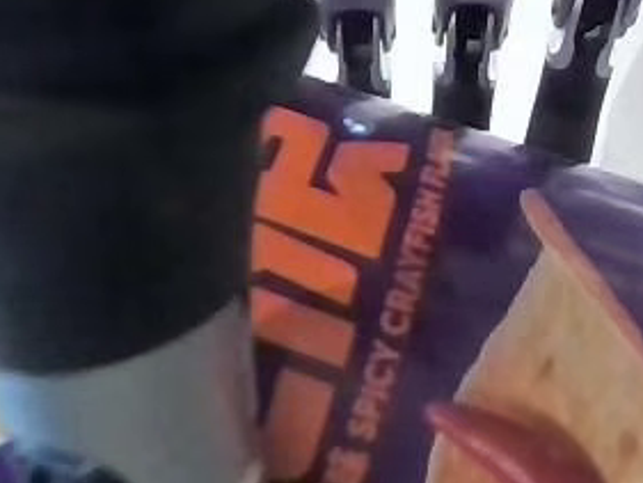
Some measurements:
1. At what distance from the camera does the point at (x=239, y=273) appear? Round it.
3 in
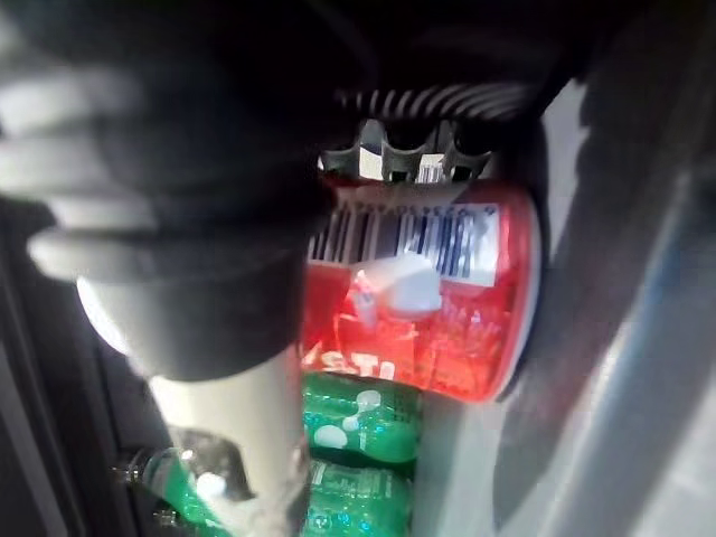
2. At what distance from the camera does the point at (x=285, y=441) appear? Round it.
3 in
